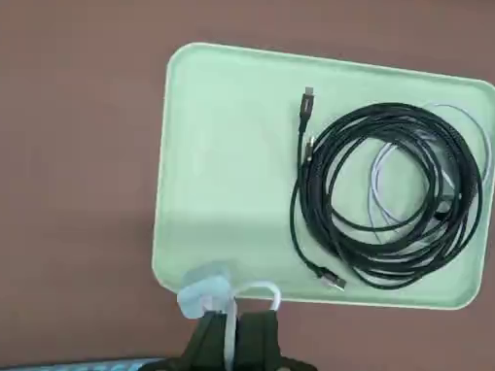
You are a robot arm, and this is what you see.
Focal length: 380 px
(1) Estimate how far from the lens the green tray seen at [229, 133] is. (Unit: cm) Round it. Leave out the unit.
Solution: 40
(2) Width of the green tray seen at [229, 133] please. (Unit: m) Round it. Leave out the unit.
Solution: 0.27
